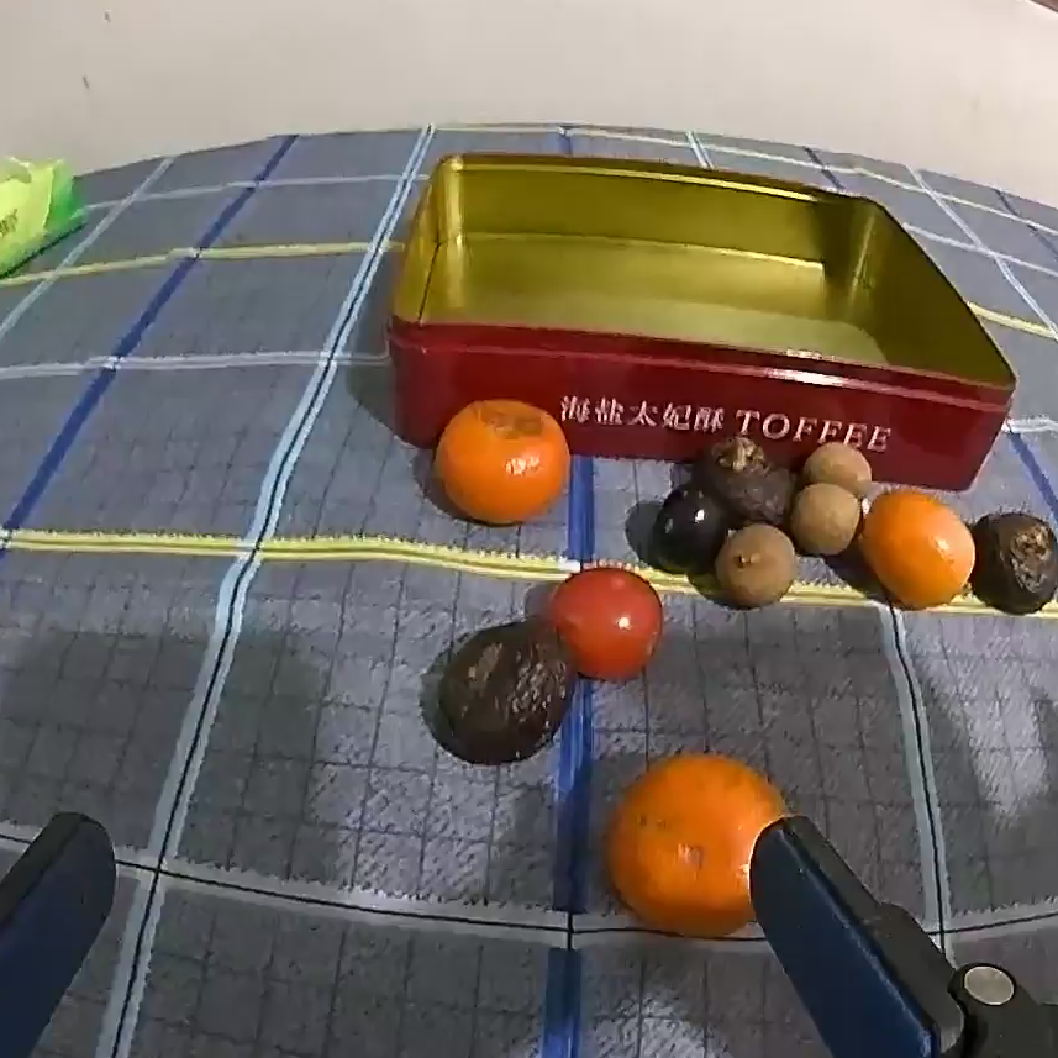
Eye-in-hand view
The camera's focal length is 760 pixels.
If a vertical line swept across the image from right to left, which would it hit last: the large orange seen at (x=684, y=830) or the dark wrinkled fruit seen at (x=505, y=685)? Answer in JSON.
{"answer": "the dark wrinkled fruit"}
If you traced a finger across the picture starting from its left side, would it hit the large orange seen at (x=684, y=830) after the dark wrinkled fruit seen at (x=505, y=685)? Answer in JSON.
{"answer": "yes"}
